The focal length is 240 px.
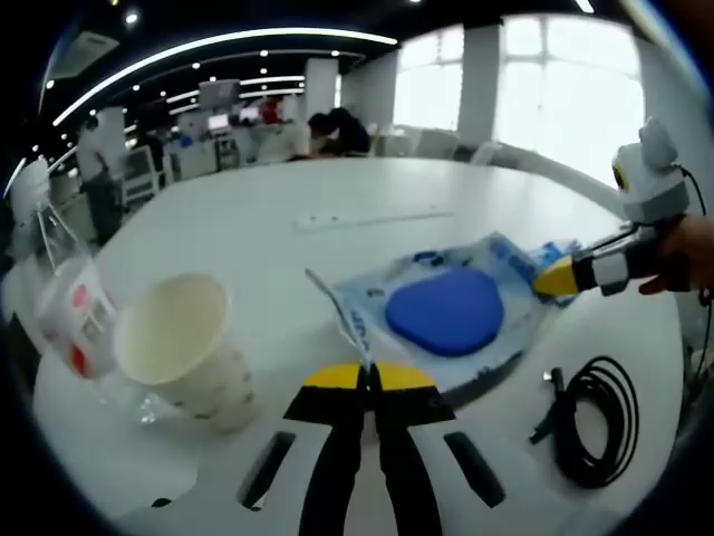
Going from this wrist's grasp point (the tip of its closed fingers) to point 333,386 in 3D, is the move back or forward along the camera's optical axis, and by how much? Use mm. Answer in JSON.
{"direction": "back", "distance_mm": 37}

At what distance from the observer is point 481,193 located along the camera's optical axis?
0.577 m

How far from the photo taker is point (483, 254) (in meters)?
0.218

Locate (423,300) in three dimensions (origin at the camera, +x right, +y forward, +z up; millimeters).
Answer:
(42, 169, -28)

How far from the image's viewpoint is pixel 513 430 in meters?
0.105

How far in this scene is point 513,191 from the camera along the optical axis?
0.679m

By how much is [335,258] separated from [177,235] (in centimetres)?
28.9

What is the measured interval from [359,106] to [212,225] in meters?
5.609

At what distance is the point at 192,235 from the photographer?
30.8cm

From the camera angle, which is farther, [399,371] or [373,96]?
[373,96]

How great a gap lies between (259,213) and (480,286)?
1.169ft

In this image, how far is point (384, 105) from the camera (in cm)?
391.3

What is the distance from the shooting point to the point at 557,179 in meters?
1.606

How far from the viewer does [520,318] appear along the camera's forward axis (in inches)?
6.54

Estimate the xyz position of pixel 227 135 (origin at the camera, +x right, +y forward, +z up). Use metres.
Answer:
(-1.761, 2.298, 1.601)

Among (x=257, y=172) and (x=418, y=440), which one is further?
(x=257, y=172)

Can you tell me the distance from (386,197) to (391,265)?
0.295 m

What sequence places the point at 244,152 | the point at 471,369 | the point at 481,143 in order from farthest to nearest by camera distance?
the point at 481,143
the point at 244,152
the point at 471,369

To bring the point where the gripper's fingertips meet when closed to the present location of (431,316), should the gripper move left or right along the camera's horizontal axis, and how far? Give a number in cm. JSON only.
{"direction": "right", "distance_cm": 4.8}

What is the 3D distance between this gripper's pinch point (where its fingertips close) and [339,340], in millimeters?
54

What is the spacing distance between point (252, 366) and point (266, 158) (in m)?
2.115

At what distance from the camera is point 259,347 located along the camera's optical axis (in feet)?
0.525

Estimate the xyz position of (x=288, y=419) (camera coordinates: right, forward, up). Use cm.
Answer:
(-2.7, 6.6, -5.4)

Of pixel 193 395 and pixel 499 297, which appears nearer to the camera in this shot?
pixel 193 395

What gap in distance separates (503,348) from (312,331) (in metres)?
0.150

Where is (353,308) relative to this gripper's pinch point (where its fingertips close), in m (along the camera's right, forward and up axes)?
(-0.006, 0.027, 0.021)

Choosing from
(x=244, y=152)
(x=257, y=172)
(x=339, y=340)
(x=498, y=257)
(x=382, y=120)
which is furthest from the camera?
(x=382, y=120)
